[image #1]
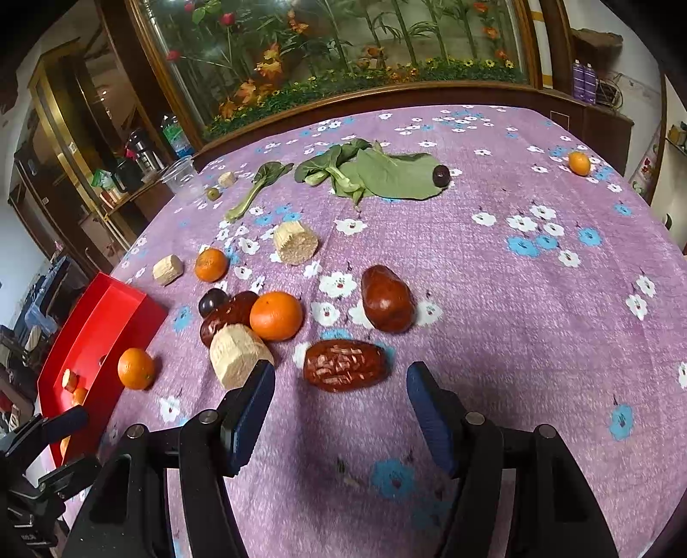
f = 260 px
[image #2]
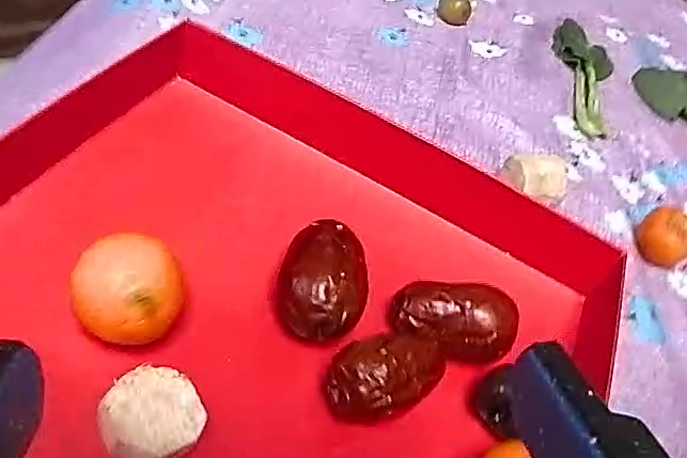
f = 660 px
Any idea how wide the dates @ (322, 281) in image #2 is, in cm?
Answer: 3.3 centimetres
